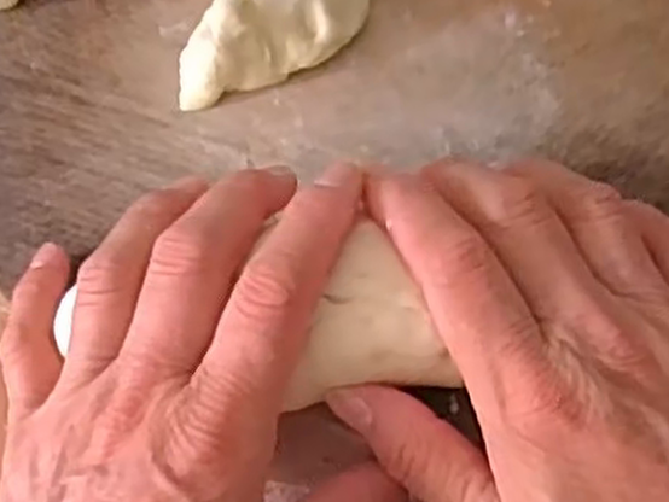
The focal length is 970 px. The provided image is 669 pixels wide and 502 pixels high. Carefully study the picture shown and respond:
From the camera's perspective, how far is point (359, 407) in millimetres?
247

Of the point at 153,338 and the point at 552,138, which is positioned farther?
the point at 552,138

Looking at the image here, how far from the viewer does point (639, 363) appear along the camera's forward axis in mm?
231

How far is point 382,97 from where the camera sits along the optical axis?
319 mm

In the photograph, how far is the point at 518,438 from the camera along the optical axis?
226 millimetres

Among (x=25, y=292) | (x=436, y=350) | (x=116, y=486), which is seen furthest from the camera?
(x=25, y=292)

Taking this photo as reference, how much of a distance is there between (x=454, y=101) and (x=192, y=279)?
0.407 feet

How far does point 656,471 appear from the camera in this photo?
22.4 cm

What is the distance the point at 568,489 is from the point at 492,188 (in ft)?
0.251

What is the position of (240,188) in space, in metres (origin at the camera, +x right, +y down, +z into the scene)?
(-0.025, -0.016, 0.254)

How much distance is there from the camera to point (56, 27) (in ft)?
1.108

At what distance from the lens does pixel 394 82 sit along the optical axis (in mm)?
322

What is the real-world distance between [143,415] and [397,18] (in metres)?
0.175

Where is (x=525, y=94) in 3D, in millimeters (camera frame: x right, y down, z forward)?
(63, -51, 318)

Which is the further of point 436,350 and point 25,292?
point 25,292

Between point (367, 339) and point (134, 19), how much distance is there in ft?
0.533

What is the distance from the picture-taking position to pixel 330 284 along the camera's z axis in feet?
0.797

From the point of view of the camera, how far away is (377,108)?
1.039 feet

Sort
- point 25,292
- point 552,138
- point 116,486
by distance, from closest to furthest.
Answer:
point 116,486 → point 25,292 → point 552,138

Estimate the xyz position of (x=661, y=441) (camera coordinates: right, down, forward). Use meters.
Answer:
(0.076, 0.044, 0.225)

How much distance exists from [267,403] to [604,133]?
0.150 metres

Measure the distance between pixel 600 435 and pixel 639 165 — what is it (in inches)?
4.40

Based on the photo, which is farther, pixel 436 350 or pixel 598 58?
pixel 598 58
